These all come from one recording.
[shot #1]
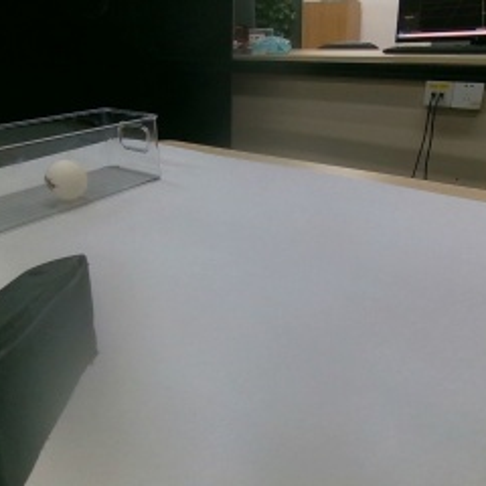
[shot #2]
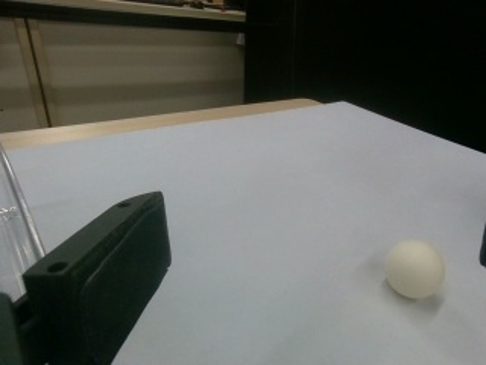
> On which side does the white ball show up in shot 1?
left
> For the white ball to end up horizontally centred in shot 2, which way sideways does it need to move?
left
